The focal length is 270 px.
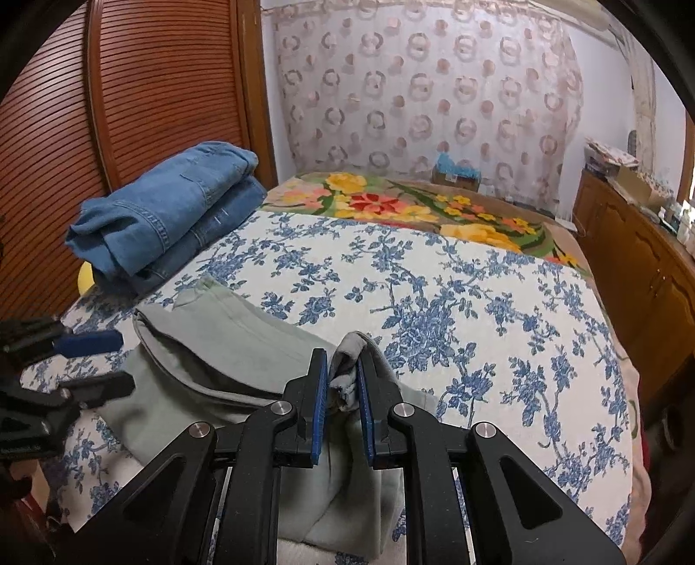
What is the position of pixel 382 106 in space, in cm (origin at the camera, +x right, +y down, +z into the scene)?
(29.9, -130.0, 157.4)

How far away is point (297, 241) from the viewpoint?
0.325 metres

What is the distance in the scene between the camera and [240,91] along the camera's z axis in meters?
0.929

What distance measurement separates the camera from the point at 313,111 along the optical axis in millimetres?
1757

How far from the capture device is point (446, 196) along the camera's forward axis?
1135 millimetres

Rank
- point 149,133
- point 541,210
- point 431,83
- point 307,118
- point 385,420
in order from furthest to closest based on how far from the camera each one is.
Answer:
point 307,118
point 541,210
point 431,83
point 149,133
point 385,420

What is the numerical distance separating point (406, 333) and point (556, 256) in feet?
3.097

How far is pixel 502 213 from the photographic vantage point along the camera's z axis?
3.329 feet

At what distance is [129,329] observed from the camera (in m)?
0.221

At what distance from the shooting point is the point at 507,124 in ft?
4.240

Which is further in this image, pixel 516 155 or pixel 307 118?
pixel 307 118

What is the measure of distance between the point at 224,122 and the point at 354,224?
101.9 cm

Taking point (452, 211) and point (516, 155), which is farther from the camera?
point (516, 155)

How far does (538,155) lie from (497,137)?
0.327 metres

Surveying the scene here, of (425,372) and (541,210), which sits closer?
(425,372)

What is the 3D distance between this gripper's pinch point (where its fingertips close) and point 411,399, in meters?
0.067

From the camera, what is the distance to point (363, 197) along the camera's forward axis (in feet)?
3.728

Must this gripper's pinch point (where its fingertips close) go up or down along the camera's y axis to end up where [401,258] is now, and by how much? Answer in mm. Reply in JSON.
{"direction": "up", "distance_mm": 70}

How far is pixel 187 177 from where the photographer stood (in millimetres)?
289

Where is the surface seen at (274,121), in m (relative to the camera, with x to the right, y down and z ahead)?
(-0.551, -1.398, 1.880)

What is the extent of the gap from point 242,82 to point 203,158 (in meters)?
0.983

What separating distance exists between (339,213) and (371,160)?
1138mm

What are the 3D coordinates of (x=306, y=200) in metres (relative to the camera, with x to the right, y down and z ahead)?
(-0.145, -0.373, 1.088)

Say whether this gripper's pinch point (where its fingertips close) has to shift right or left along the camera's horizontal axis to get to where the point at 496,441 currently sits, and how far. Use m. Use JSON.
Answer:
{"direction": "right", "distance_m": 0.043}

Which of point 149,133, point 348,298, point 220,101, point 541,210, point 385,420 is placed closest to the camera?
point 385,420

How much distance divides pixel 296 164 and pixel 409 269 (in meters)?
2.174

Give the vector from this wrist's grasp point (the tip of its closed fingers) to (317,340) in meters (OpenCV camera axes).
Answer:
(-0.019, 0.004, 0.077)
